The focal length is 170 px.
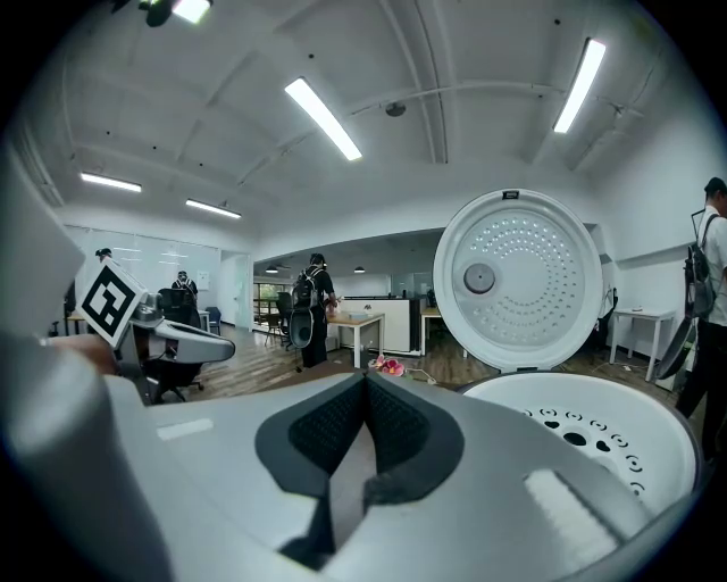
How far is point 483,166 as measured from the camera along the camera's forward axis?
219.6 centimetres

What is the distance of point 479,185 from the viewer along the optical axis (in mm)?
2258

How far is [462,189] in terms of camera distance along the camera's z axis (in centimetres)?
238.2

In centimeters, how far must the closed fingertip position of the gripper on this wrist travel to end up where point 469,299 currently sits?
20.1

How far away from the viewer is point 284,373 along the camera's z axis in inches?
84.17

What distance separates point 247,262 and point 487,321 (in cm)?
580.1

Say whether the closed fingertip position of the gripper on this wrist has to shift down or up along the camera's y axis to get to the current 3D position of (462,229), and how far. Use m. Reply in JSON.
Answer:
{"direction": "up", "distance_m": 0.142}

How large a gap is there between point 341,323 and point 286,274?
13.911 feet

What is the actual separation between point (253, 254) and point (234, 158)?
2.848 m

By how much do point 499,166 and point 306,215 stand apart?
4.025m

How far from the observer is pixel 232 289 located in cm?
466.3

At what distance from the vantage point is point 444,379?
1.875 meters

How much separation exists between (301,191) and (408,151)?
2.594 metres

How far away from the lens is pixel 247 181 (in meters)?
3.036

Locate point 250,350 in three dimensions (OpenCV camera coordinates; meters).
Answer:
(-2.296, 1.246, 2.961)

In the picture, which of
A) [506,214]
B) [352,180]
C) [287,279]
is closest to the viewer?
[506,214]

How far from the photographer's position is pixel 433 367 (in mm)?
2223

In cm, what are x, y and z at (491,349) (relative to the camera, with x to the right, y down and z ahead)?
(17.7, 8.6, 20.2)

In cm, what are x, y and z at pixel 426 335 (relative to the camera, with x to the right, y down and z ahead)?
(131.0, 101.0, 347.5)

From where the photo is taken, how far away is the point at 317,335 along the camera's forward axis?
1.991 m

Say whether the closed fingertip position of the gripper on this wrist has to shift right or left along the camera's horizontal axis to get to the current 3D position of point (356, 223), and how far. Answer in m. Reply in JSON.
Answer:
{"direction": "left", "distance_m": 0.167}

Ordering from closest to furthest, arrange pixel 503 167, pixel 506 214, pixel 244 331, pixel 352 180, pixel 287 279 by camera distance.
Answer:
pixel 506 214 → pixel 503 167 → pixel 352 180 → pixel 244 331 → pixel 287 279

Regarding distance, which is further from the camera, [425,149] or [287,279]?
[287,279]

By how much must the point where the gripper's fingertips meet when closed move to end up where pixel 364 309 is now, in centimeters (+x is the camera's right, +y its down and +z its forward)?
(-1.0, 31.4, 284.5)

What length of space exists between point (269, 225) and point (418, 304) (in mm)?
4455

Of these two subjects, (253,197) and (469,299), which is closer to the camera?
(469,299)
